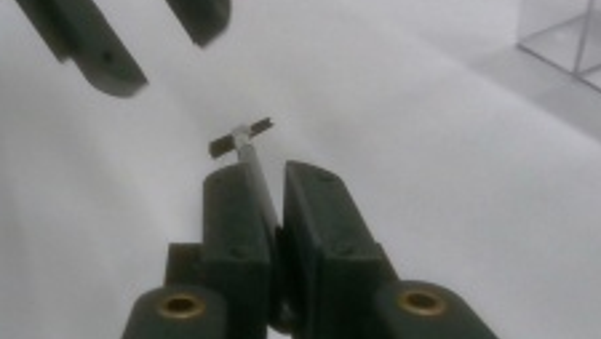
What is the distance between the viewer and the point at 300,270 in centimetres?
8.5

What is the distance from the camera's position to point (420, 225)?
23.8cm

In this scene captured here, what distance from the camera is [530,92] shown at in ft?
0.973

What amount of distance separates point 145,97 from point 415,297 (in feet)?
0.927

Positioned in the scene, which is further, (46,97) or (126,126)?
(46,97)

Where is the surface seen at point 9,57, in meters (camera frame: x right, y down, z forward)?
(-0.206, -0.080, 0.388)

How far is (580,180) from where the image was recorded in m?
0.249

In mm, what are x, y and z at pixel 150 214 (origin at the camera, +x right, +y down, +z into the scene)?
(-68, 21, 257)

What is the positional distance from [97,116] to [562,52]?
243 millimetres

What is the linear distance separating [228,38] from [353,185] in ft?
0.526

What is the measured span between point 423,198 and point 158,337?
0.198 meters

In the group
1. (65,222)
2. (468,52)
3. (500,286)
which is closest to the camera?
(500,286)

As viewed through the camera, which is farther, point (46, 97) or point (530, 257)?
point (46, 97)

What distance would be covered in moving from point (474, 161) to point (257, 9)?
0.198m

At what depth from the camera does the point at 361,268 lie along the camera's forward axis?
77 millimetres

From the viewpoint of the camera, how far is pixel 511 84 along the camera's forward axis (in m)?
0.303

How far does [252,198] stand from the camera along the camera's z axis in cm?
9.4

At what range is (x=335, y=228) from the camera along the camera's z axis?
0.084m

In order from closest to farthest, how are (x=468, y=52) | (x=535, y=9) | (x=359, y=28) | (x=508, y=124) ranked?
(x=508, y=124) → (x=535, y=9) → (x=468, y=52) → (x=359, y=28)

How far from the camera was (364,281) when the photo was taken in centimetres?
7.8

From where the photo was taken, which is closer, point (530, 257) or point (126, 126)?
point (530, 257)

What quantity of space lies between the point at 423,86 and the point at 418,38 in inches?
1.93

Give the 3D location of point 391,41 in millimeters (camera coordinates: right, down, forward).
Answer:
(51, -74, 346)
